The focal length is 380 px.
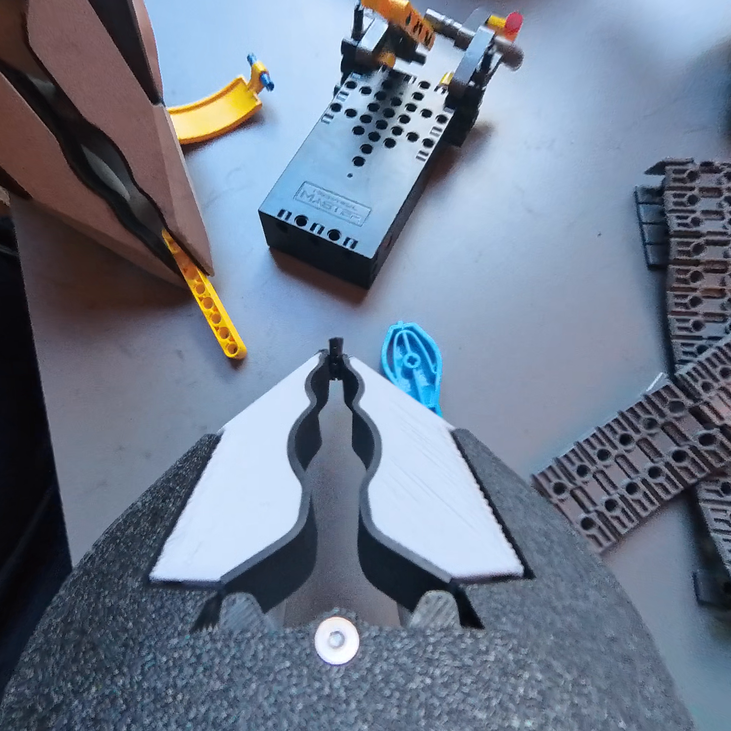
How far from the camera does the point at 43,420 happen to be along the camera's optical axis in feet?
0.660

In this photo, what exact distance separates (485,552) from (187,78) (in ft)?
0.938

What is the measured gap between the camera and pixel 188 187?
16.1cm

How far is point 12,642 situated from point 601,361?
1.105 ft

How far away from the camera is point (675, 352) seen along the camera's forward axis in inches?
7.07

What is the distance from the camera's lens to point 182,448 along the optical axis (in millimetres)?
157

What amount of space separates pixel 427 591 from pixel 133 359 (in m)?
0.164

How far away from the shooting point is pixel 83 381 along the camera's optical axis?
0.164 meters

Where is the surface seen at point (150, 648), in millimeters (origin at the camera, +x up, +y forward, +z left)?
(-41, 48, 31)

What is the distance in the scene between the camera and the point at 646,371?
183mm

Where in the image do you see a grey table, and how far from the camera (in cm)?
(523,318), 18.9 cm

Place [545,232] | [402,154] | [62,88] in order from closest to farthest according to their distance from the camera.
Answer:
[62,88] → [402,154] → [545,232]

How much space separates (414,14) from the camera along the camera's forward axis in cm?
18.3

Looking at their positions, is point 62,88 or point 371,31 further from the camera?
point 371,31

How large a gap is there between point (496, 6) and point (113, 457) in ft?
1.109

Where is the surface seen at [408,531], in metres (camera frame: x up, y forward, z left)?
(-0.032, 0.070, -0.008)

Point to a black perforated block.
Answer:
[361, 176]

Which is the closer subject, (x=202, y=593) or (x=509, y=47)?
(x=202, y=593)

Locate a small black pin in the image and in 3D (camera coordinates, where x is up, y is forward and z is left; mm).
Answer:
(334,348), at (6, 148, 13)

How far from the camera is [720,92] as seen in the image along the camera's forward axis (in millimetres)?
245
